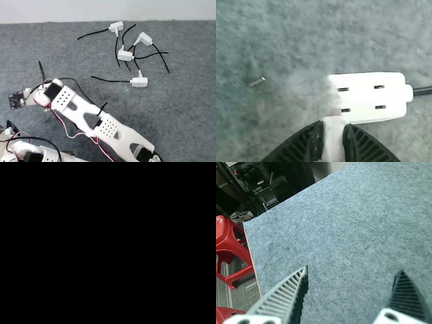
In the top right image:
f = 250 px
Question: What's the depth of the surface at (x=289, y=100) in this frame? No need to be exact.
Answer: It's about 16 centimeters away.

Question: How far is the surface at (x=386, y=77) from me, looking through this camera? No need to be exact.
Answer: Around 15 centimeters.

Question: Less than 34 centimeters from the camera: is that where the white outlet at (x=371, y=97) is? Return a boolean.
Answer: True

Question: Is the camera more than 30 centimeters away from the surface at (x=386, y=18)? Return a boolean.
Answer: False

Question: Checking: how far is the surface at (x=289, y=100) from the white outlet at (x=371, y=97)? No need to be exact.
Answer: They're about 5 centimeters apart.

